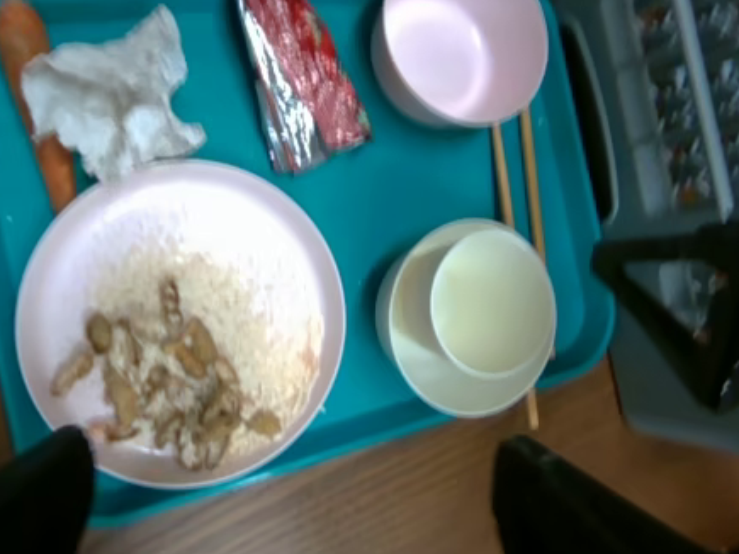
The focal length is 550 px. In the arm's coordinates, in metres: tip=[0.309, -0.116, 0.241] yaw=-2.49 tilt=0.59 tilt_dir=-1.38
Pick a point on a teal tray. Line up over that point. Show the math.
Teal tray: pixel (413, 182)
Spot straight below the gripper: (176, 342)
Offset right in the image ≈ 0.160 m
Offset up in the image ≈ 0.106 m
Image right, in the arm's axes = (cos(yaw), sin(yaw)) = (cos(-2.49), sin(-2.49)) = (-0.795, -0.606)
Image up, in the arm's axes = (-sin(yaw), cos(yaw)) = (0.606, -0.795)
Move = offset right * image right + offset up * image up = 0.160 * (-0.795, -0.606) + 0.106 * (0.606, -0.795) = (-0.063, -0.181) m
Goal = tip + move = (0.309, -0.116) + (-0.063, -0.181) = (0.246, -0.297) m
Distance to move = sqrt((-0.063)^2 + (-0.181)^2) = 0.192 m
Already lined up (within 0.02 m)? 0.192 >= 0.02, so no
